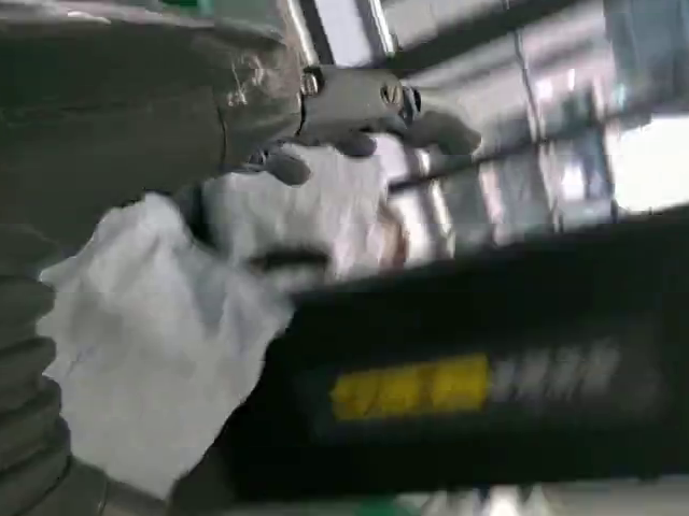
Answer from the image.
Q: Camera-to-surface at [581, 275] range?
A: roughly 21.6 cm
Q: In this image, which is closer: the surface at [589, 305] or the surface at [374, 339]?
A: the surface at [589, 305]
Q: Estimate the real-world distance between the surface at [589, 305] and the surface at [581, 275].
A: roughly 1.5 cm
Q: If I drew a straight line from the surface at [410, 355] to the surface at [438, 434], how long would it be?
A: roughly 5.0 cm
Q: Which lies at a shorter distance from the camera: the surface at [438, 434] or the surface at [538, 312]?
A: the surface at [538, 312]
